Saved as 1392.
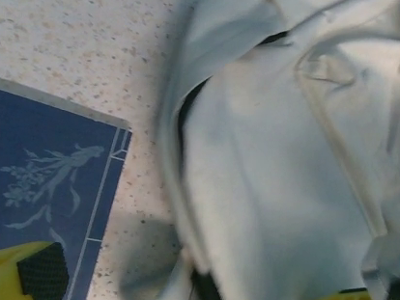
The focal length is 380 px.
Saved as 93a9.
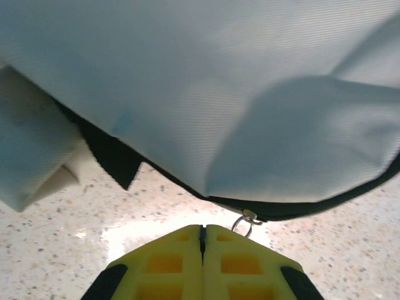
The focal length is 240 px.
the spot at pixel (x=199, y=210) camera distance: 17.0cm
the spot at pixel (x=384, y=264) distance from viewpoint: 21.2cm
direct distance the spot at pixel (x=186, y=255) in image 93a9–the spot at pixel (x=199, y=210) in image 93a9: 10.2cm
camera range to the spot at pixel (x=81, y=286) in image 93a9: 16.3cm
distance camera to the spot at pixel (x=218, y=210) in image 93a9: 17.3cm
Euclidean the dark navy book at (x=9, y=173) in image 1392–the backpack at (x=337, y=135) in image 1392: 24.5cm
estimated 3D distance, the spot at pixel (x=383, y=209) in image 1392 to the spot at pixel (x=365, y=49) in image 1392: 14.8cm
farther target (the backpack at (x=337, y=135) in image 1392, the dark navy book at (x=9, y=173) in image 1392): The backpack
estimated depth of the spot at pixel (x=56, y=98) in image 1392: 23.4cm
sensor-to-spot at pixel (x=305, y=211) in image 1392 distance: 29.8cm
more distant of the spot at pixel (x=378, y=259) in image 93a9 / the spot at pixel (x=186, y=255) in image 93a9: The spot at pixel (x=378, y=259) in image 93a9
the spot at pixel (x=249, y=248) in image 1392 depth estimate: 26.6cm
